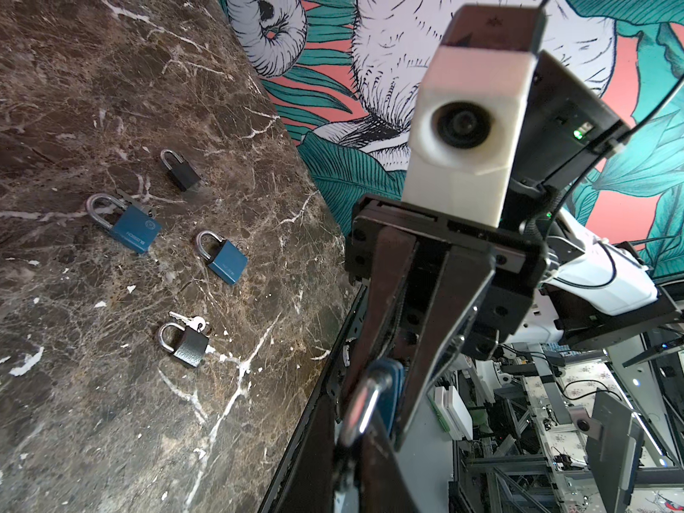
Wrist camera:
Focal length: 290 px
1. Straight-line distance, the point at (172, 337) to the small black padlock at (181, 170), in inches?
Approximately 8 in.
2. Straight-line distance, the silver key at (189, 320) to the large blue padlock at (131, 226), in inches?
Approximately 4 in.
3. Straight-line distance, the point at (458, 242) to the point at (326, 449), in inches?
Approximately 4 in.
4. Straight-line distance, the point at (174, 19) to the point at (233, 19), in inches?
Approximately 10 in.
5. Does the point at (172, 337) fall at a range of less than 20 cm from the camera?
No.
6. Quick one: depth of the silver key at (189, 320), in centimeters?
Approximately 32 cm.
